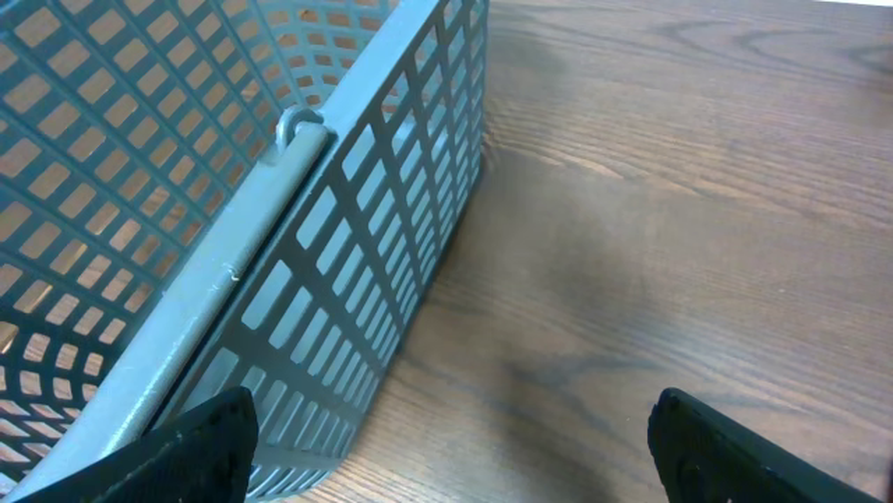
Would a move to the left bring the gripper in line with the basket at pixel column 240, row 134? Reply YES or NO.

YES.

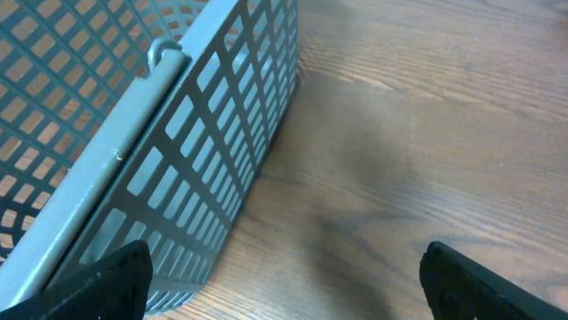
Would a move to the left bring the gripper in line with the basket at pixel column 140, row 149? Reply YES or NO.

YES.

